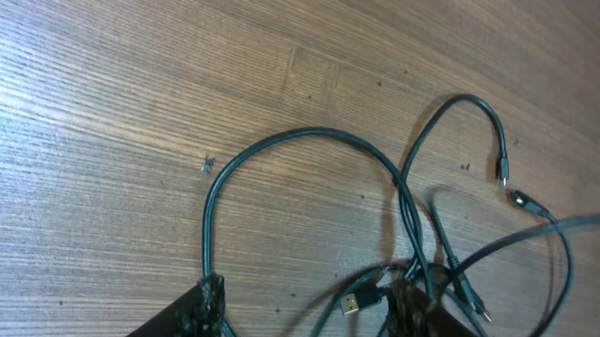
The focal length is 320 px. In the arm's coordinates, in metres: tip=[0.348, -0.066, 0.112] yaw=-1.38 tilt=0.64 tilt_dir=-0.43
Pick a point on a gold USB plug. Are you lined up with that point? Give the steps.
Gold USB plug: pixel (354, 303)
Where the gripper would land if it went straight down: (234, 239)
Error right in the image ≈ 0.090 m
Error up in the image ≈ -0.051 m
Image right, in the arm's axes = (cos(yaw), sin(yaw)) = (cos(-1.38), sin(-1.38)) = (0.190, -0.982)
Image up, in the arm's axes = (-sin(yaw), cos(yaw)) = (0.982, 0.190)
Move = error right × image right + error up × image up = 0.090 × (0.190, -0.982) + (-0.051) × (0.982, 0.190) = (-0.033, -0.098) m
New position = tip + move = (0.348, -0.066) + (-0.033, -0.098) = (0.315, -0.164) m
Distance to move = √((-0.033)² + (-0.098)²) = 0.103 m
Lined up (within 0.02 m)? 0.103 ≥ 0.02, so no
